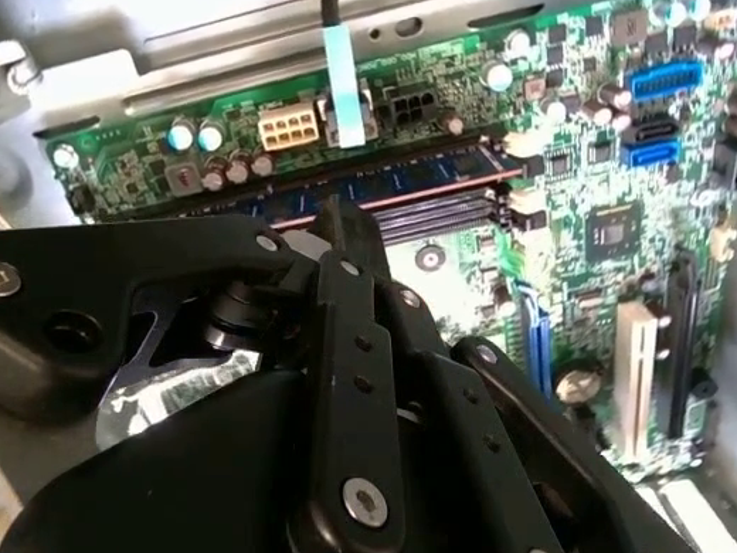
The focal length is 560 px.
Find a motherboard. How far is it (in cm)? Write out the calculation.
Location: (576, 197)
Endpoints: (121, 123), (731, 247)
Apparent span = sqrt((731 - 121)^2 + (247 - 123)^2) = 622 px
True span: about 23.5 cm
Distance from the camera = focal length * true span / apparent span = 560 * 23.5 / 622 = 21.2 cm
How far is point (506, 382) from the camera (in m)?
0.11
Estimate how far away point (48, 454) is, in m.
0.07
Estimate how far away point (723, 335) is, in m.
0.25
